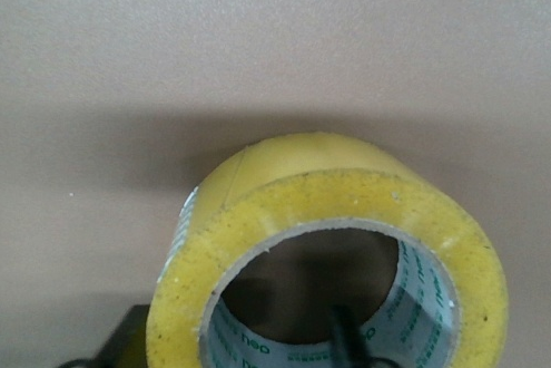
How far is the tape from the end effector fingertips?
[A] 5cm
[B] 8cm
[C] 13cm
B

